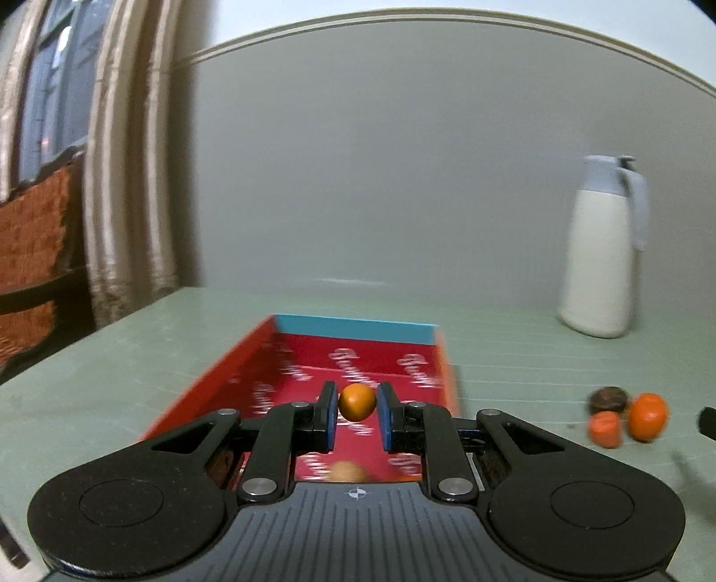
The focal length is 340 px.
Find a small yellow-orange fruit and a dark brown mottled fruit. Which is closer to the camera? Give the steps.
Small yellow-orange fruit: at (356, 401), depth ≈ 13.5 cm
Dark brown mottled fruit: at (610, 399), depth ≈ 23.3 cm
Compare the depths: 13.5 < 23.3
Closer to the camera: small yellow-orange fruit
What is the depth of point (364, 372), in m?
0.339
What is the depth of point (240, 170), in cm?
60.6
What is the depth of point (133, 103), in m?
0.500
